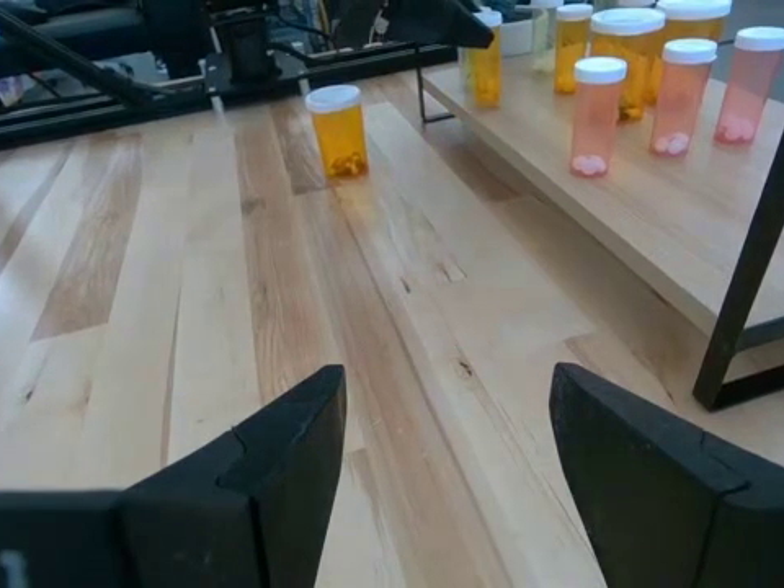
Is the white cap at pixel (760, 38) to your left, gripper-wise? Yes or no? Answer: no
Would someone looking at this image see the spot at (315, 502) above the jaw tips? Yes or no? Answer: no
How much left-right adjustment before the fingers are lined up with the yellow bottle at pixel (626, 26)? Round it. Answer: right 13 cm
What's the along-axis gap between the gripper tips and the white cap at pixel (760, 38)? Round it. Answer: approximately 23 cm
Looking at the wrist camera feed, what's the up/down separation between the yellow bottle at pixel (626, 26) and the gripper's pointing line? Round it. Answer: up 10 cm
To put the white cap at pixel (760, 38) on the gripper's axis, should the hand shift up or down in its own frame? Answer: up
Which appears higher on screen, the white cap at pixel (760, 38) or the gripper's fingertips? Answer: the white cap at pixel (760, 38)
